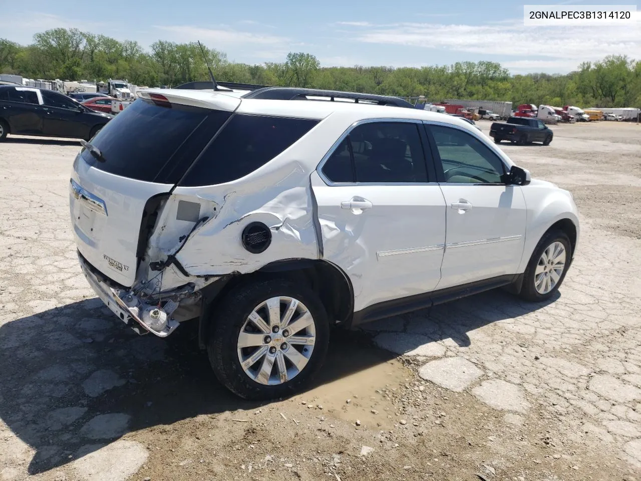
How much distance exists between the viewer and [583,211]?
10.2m

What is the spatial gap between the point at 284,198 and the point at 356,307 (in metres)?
1.00

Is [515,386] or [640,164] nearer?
[515,386]

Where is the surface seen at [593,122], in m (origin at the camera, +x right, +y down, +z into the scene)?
(34.70, -15.01, 65.88)

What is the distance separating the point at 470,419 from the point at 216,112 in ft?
8.20

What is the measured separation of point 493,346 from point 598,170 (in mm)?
16009

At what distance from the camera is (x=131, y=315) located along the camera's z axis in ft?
9.43

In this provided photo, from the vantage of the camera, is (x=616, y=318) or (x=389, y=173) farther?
(x=616, y=318)

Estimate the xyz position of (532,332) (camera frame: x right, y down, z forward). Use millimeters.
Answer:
(1900, 828, 4637)

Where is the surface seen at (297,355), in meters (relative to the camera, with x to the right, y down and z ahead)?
(-0.15, 0.75, 3.35)

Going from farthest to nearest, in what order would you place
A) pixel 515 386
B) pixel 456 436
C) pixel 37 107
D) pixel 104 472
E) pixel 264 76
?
1. pixel 264 76
2. pixel 37 107
3. pixel 515 386
4. pixel 456 436
5. pixel 104 472

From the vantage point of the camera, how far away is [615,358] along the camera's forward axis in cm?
424

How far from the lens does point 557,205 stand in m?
5.04

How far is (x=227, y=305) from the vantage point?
305cm

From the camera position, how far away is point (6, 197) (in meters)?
7.91

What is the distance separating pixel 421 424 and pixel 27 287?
12.2 ft

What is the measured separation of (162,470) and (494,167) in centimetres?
352

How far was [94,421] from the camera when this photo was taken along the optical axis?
3.03m

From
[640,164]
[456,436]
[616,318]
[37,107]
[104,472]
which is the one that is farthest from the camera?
[640,164]

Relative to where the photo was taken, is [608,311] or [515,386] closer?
[515,386]

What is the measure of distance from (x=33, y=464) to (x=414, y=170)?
301 centimetres

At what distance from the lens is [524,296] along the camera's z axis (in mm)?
5238

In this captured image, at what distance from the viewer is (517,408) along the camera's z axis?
11.3 feet
